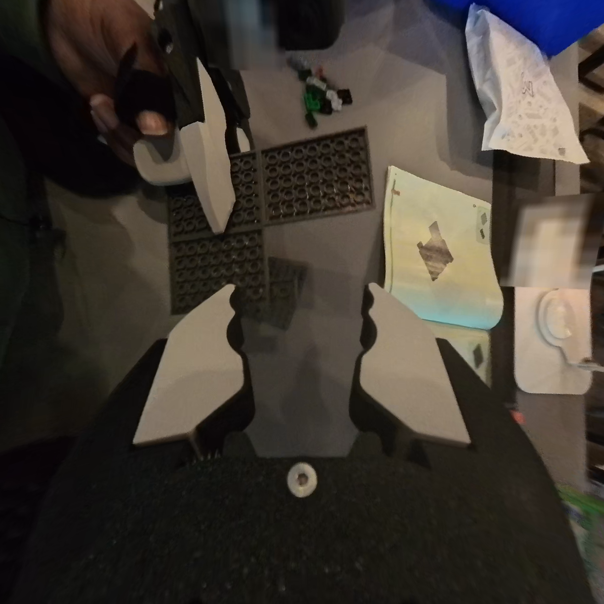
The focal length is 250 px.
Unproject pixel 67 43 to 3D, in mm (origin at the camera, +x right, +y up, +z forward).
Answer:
(-144, 158, 155)

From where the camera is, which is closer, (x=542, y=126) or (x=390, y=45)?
(x=390, y=45)

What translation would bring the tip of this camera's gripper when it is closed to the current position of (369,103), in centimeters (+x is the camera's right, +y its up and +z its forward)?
(8.7, 24.8, 18.2)

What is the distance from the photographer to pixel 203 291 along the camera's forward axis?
0.155 meters

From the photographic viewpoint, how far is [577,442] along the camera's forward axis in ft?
1.275

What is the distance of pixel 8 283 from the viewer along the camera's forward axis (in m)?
0.178

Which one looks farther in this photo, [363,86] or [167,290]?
[363,86]

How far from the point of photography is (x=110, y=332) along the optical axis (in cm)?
22.8

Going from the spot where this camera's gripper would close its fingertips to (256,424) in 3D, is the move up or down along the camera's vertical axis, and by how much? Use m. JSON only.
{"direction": "down", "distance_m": 0.133}

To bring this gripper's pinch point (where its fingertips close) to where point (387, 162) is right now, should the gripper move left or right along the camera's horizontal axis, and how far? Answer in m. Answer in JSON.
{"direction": "right", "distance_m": 0.110}

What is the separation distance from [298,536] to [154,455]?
1.42 inches

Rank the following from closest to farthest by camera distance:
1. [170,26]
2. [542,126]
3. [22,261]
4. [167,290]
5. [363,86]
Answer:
[170,26] → [22,261] → [167,290] → [363,86] → [542,126]

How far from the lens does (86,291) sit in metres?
0.225

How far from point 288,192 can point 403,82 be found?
0.337 metres

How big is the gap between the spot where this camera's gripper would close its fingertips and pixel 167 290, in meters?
0.164

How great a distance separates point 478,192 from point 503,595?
452 millimetres

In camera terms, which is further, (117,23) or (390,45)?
(390,45)

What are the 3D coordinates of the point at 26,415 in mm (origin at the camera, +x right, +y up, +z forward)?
(-225, -93, 207)

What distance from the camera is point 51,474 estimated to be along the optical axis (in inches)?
7.63

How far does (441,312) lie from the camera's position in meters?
0.311

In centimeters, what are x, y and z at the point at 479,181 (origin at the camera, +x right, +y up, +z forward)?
(26.0, 17.6, 37.1)

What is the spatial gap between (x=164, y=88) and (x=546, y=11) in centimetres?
58.4

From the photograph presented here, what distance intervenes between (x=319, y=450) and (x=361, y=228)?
0.258 m

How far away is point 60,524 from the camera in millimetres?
47

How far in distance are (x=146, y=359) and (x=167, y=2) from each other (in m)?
0.177

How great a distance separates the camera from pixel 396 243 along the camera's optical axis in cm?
31.2

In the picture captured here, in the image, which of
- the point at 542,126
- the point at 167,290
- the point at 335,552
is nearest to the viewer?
the point at 335,552
